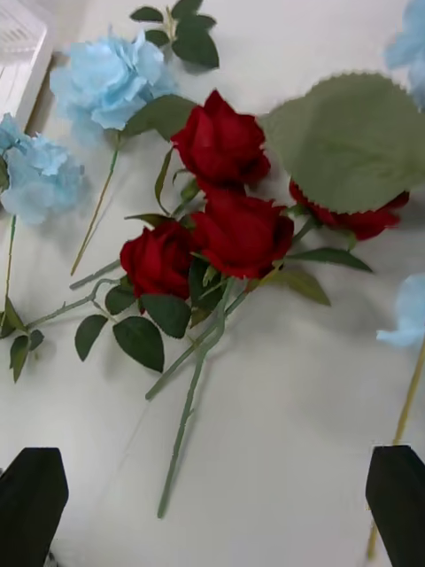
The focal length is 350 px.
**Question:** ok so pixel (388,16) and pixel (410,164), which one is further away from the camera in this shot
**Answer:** Of pixel (388,16) and pixel (410,164), the one farther from the camera is pixel (388,16).

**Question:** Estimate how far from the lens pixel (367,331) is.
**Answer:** The camera sees pixel (367,331) at a depth of 10.5 inches.

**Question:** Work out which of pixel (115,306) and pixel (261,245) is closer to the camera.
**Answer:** In the depth comparison of pixel (115,306) and pixel (261,245), the closer one is pixel (261,245).

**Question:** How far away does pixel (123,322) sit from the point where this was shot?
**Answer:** The distance between the lens and pixel (123,322) is 14.7 inches.

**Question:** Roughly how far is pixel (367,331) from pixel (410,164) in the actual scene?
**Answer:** As the crow flies, pixel (367,331) to pixel (410,164) is 4.9 inches.

